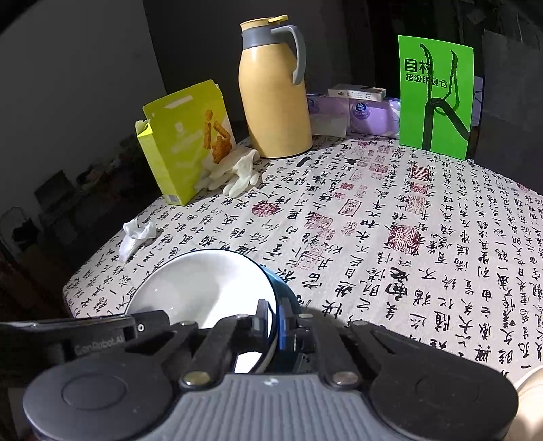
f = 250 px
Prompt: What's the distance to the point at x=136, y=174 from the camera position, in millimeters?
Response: Roughly 1704 millimeters.

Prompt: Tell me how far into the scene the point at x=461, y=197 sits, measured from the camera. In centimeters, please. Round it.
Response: The camera is 35 centimeters from the point at x=461, y=197.

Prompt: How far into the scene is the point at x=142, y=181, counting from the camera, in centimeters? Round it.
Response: The camera is 172 centimeters from the point at x=142, y=181.

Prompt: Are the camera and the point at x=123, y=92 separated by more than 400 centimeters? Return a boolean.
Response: false

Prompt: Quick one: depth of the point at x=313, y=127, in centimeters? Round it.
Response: The camera is 59 centimeters from the point at x=313, y=127.

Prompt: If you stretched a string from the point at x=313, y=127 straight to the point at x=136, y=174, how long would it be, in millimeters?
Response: roughly 1628 millimeters

